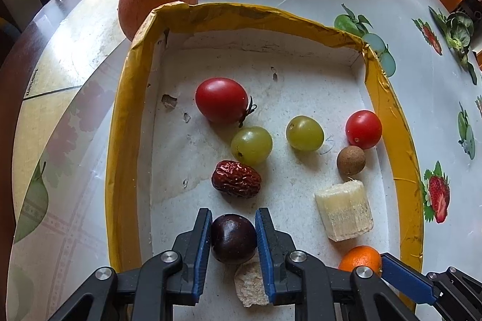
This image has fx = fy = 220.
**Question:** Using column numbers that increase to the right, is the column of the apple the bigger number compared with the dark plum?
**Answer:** no

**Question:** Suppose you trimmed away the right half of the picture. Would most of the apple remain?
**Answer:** yes

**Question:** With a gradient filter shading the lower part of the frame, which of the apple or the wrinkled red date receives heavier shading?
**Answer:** the wrinkled red date

